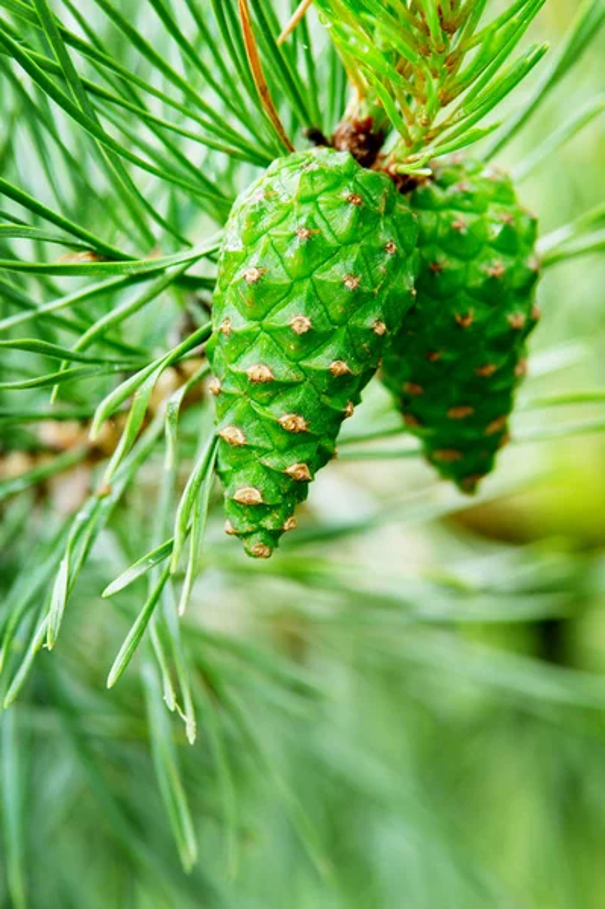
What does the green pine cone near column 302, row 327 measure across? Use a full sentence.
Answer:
To grasp the green pine cone near column 302, row 327, the gripper must open about 17 mm.
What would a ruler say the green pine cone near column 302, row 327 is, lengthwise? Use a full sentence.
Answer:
The overall length of the green pine cone near column 302, row 327 works out to 41 mm.
